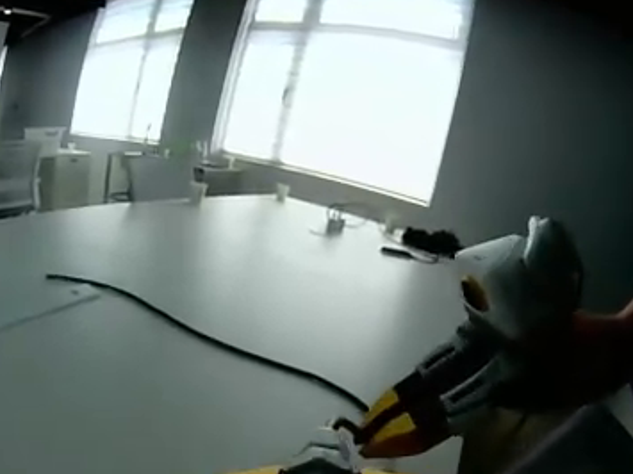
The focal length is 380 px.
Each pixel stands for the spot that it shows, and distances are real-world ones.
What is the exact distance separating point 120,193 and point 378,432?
3.618 metres

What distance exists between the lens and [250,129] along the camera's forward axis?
304.6 cm

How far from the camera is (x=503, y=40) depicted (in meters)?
2.050

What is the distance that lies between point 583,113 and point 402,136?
126.5 cm

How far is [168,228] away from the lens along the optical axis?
3.416ft

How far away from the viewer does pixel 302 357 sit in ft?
1.690

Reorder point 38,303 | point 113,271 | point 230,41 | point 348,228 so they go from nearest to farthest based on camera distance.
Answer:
point 38,303, point 113,271, point 348,228, point 230,41

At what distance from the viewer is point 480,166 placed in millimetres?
2214

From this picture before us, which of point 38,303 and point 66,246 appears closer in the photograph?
point 38,303

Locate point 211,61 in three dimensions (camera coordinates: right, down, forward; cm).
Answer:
(-93.3, -162.8, 308.7)

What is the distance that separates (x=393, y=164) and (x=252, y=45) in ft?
5.438

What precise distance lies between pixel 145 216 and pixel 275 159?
190.8 centimetres

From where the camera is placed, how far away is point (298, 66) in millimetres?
2803

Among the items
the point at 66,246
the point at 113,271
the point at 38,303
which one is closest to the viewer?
the point at 38,303

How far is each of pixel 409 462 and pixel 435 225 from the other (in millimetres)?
2172

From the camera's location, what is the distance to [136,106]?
3.565m

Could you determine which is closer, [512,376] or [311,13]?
[512,376]

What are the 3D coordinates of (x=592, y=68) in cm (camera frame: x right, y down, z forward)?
(175.3, -119.7, 179.3)

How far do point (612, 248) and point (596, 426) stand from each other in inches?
90.01

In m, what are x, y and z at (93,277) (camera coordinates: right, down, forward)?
(-0.413, 0.059, 0.612)

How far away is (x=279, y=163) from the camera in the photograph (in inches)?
114.45

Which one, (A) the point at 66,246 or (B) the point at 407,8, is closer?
(A) the point at 66,246

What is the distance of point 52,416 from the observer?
27.6cm
